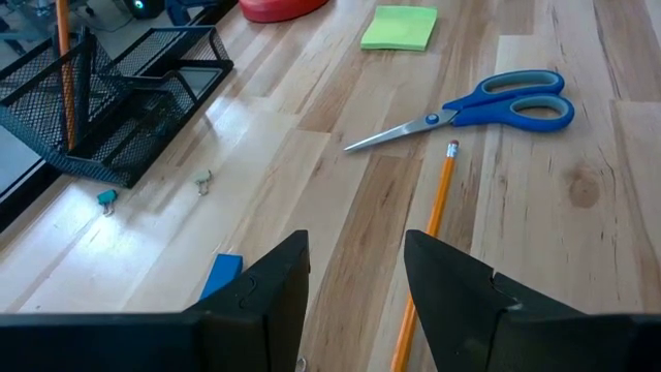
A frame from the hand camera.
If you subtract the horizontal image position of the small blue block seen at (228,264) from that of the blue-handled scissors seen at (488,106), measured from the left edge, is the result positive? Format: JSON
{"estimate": "yes"}
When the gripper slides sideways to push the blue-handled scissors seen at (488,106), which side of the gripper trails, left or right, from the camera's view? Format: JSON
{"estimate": "left"}
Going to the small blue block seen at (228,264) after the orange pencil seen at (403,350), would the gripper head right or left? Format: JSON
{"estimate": "left"}
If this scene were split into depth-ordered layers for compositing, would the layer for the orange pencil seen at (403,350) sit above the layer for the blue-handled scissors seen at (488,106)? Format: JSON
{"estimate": "yes"}
